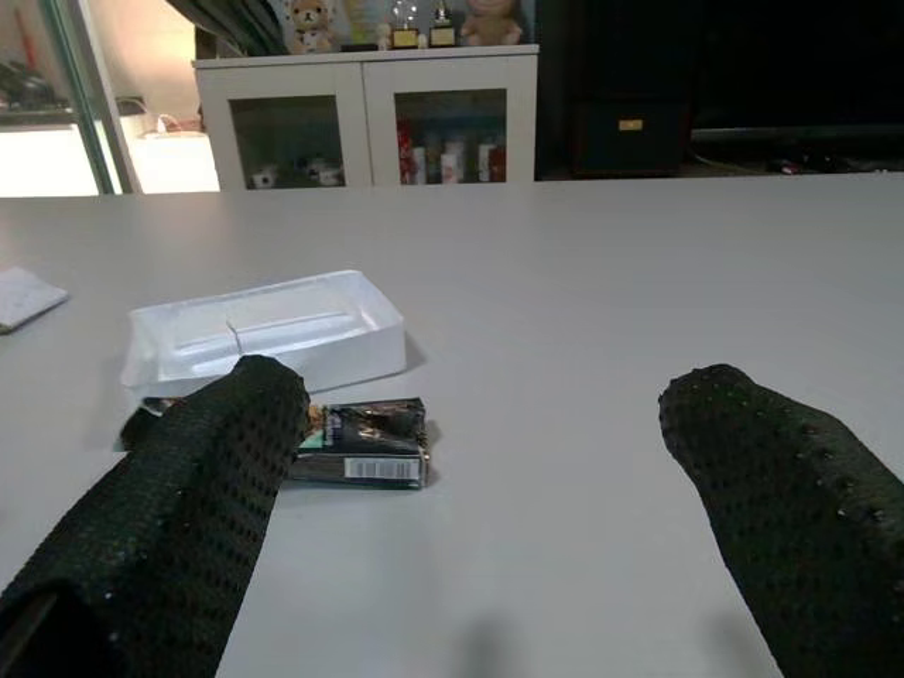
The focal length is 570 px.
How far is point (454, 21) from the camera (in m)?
1.22
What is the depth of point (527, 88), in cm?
105.4
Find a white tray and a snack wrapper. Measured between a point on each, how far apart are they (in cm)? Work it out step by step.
White tray: pixel (262, 339), depth: about 31.5 cm
Snack wrapper: pixel (359, 441), depth: about 23.9 cm
Gap across the image: about 7.9 cm
Depth gap = 31.5 - 23.9 = 7.6 cm
Straight-line distance = sqrt(gap across the image^2 + depth gap^2) = sqrt(7.9^2 + 7.6^2) = 11.0 cm
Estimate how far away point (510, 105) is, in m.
1.07
